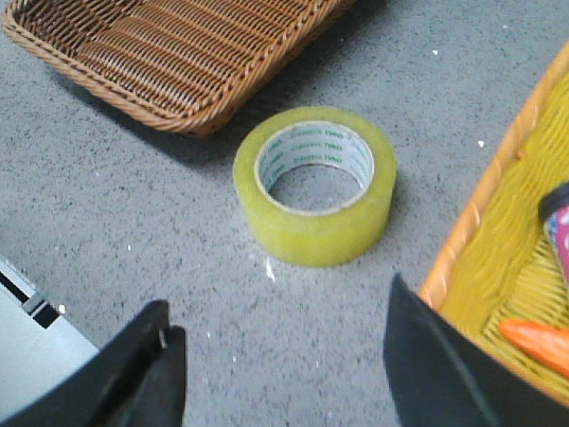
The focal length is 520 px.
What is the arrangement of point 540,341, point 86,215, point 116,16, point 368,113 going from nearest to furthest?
1. point 540,341
2. point 86,215
3. point 368,113
4. point 116,16

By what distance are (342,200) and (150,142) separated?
17.2 cm

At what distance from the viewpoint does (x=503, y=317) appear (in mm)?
325

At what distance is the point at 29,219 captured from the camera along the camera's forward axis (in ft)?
1.339

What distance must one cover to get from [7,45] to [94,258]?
288 mm

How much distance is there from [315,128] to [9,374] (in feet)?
3.534

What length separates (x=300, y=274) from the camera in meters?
0.366

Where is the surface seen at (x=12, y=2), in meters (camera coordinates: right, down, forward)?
(-0.240, -0.186, 0.450)

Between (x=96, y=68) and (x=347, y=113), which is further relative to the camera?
(x=96, y=68)

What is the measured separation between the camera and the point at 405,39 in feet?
1.589

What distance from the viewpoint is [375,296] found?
0.354 metres

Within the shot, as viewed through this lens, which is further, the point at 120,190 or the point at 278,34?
the point at 278,34

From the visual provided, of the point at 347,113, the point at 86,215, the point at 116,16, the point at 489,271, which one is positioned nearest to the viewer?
the point at 489,271

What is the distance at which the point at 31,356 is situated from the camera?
3.849 feet

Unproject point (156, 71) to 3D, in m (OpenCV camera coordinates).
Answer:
(-0.116, -0.129, 0.466)

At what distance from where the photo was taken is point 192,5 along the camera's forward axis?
515 mm

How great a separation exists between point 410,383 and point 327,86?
38.9 cm

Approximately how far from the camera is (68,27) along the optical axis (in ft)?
1.591

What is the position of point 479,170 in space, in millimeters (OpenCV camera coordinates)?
(148, -33, 401)

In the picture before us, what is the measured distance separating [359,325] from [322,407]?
0.184 ft

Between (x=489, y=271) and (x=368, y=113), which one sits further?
(x=368, y=113)

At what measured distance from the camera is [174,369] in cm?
10.6
